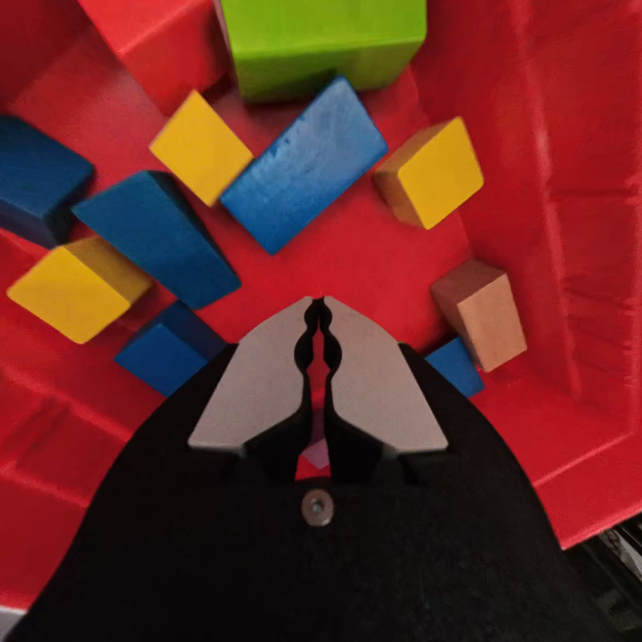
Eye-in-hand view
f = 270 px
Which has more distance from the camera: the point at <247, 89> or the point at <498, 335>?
point at <498, 335>

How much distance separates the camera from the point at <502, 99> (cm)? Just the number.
9

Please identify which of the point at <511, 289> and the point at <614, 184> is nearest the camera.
point at <614, 184>

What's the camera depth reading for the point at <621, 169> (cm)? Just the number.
8

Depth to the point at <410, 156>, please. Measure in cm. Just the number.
11

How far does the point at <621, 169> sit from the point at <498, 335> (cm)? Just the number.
10

